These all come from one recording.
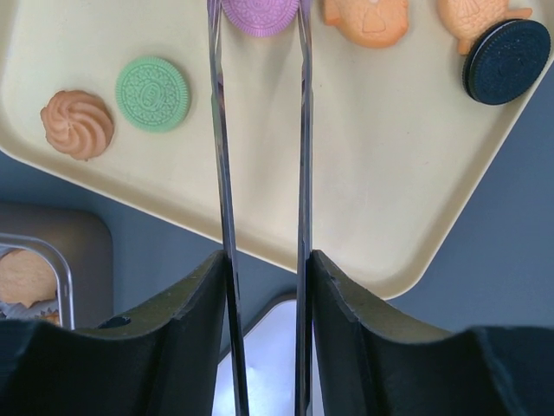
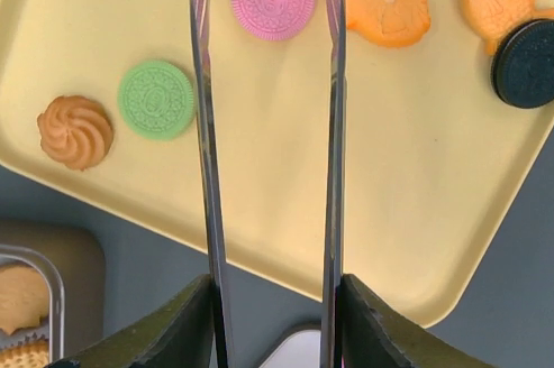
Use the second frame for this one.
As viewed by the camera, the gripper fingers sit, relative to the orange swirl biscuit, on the right.
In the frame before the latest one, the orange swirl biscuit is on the left.
